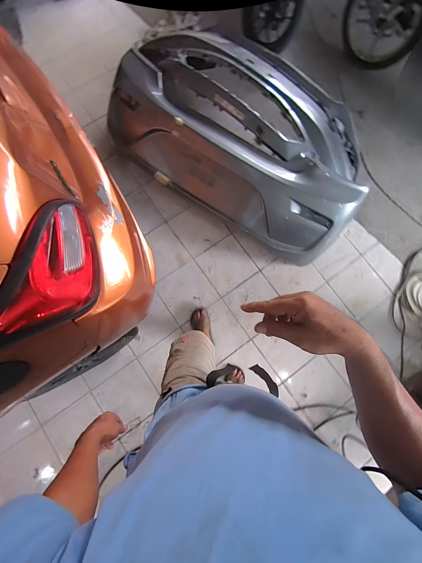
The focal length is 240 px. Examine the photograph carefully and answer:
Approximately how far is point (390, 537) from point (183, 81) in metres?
1.624

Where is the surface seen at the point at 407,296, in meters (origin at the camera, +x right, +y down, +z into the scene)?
(1.168, 0.089, 1.419)

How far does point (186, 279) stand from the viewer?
142.7 cm

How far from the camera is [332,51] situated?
170.4 centimetres

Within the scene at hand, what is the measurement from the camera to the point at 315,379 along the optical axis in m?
1.319

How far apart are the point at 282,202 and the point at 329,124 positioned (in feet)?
1.575

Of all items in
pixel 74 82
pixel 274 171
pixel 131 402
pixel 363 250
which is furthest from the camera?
pixel 74 82

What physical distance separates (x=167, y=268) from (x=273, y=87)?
106.6 cm

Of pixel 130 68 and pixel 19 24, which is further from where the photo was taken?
pixel 19 24

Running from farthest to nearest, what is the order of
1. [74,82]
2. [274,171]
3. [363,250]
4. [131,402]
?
[74,82] → [363,250] → [131,402] → [274,171]

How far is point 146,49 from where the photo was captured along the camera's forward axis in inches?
51.67

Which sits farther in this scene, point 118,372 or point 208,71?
point 208,71

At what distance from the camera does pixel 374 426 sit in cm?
32.6

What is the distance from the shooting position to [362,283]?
1424 mm

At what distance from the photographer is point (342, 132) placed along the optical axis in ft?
4.213

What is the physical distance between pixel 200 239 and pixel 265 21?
1.512 metres

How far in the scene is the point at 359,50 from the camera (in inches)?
65.30

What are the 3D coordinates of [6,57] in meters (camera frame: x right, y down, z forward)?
(-0.751, -0.820, 0.876)

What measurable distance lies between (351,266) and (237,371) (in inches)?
36.25

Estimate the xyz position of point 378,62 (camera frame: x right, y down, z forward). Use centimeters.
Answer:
(115.4, -150.7, 164.2)

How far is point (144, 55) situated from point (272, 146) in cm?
85.3

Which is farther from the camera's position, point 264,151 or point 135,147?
point 135,147

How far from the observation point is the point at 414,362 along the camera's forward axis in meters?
1.365
